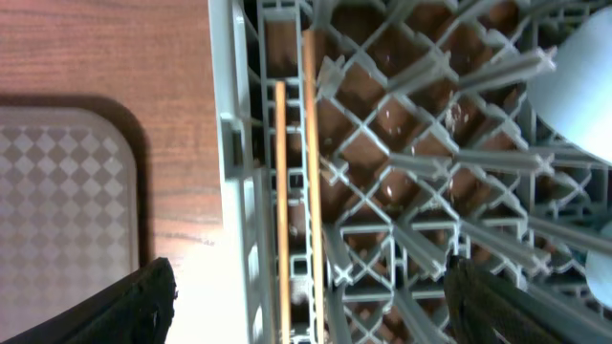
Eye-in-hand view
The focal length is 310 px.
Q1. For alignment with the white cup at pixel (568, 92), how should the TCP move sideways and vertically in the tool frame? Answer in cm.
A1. 14.7 cm right / 4.0 cm up

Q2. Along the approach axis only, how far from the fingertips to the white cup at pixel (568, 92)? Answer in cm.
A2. 10.3 cm

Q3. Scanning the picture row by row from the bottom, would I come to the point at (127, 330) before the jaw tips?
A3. yes

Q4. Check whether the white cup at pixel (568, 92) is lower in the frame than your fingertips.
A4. no

